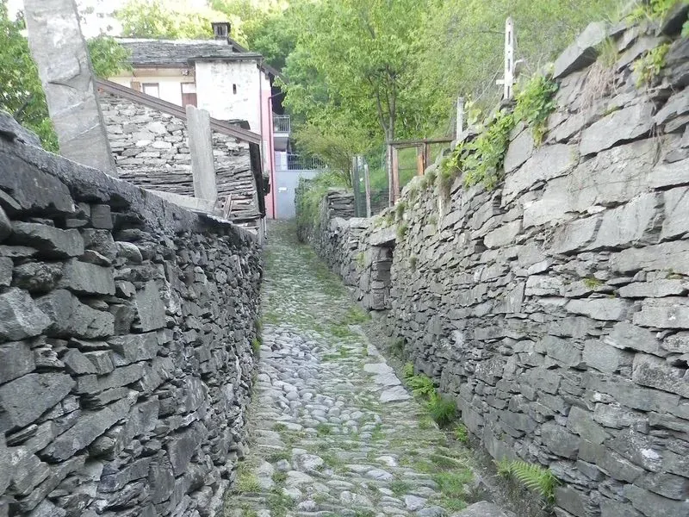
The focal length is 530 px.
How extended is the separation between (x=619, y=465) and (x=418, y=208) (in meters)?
5.11

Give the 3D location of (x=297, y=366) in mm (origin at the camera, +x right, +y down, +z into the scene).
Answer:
(-695, 1600, 7902)

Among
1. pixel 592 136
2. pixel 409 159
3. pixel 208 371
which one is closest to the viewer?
pixel 592 136

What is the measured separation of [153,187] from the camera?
9148mm

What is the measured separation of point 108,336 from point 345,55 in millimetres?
15965

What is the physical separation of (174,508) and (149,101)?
27.2 feet

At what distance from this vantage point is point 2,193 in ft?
5.49

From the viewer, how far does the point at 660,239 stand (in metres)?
2.83

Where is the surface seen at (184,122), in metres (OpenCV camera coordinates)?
(-2.93, -2.49, 9.78)

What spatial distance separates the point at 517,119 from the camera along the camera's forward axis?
4426 mm

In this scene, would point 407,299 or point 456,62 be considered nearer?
point 407,299

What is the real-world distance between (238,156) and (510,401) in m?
7.02

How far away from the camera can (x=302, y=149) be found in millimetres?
26625

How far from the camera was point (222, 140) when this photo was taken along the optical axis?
991cm

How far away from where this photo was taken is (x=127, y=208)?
2699 mm

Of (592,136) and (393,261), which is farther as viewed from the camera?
(393,261)

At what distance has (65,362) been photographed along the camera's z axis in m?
2.00

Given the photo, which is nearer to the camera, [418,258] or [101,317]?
[101,317]

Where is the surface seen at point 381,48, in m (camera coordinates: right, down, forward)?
(1.15, -6.43, 16.36)

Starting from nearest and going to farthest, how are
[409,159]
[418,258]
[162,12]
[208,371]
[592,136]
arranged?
[592,136] < [208,371] < [418,258] < [409,159] < [162,12]

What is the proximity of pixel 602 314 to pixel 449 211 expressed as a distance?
3.18 m

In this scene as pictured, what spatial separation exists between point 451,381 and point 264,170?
15985 mm

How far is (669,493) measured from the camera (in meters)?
2.75
